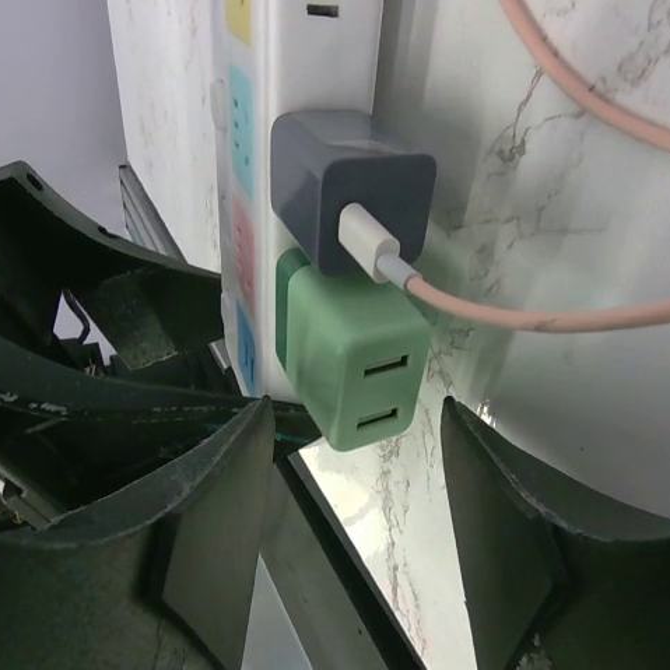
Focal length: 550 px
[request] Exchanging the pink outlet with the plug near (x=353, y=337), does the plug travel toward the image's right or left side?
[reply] Left.
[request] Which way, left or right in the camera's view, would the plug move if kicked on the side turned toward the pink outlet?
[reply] Right.
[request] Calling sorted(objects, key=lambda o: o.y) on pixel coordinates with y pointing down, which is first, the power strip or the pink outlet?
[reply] The power strip.
